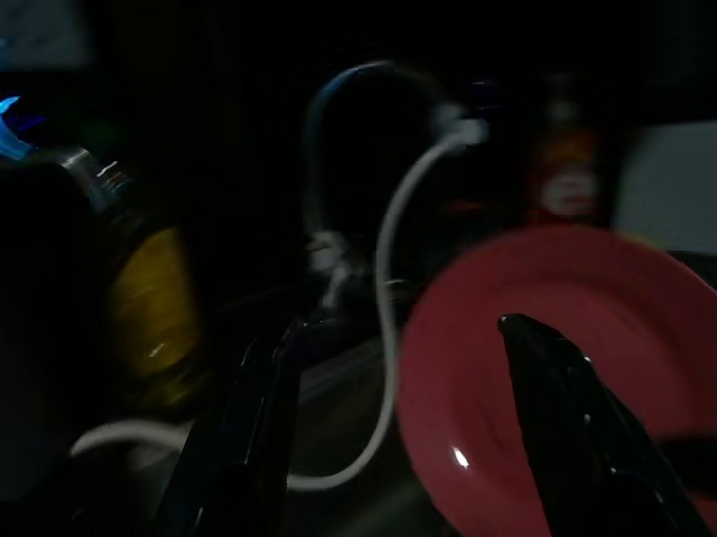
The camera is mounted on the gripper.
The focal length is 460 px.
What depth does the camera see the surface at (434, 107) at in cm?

50.4 centimetres.

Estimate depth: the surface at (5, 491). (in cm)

31.0 centimetres.

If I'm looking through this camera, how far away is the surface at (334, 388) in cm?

49.3 centimetres.

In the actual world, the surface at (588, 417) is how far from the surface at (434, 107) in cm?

47.9 centimetres.

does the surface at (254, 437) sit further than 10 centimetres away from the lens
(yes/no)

No.

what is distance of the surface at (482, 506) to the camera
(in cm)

30.0 centimetres.

